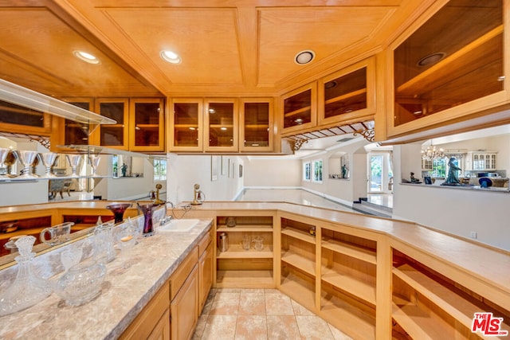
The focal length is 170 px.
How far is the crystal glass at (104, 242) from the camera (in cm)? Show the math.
Endpoints: (103, 223), (106, 263)
True size ≈ 26.7 cm
Size in pixels = sqrt((106 - 103)^2 + (263 - 223)^2) = 40 px
Depth = focal length * true size / size in pixels = 170 * 26.7 / 40 = 113.5 cm
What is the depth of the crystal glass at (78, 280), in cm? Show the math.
Endpoints: (56, 283), (104, 283)
True size ≈ 22.6 cm
Size in pixels = 104 - 56 = 48 px
Depth = focal length * true size / size in pixels = 170 * 22.6 / 48 = 80.0 cm
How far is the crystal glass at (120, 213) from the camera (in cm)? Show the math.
Endpoints: (106, 206), (131, 206)
True size ≈ 21.9 cm
Size in pixels = 131 - 106 = 25 px
Depth = focal length * true size / size in pixels = 170 * 21.9 / 25 = 148.9 cm
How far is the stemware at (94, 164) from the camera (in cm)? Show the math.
Endpoints: (92, 154), (95, 175)
True size ≈ 17.2 cm
Size in pixels = sqrt((95 - 92)^2 + (175 - 154)^2) = 21 px
Depth = focal length * true size / size in pixels = 170 * 17.2 / 21 = 139.2 cm
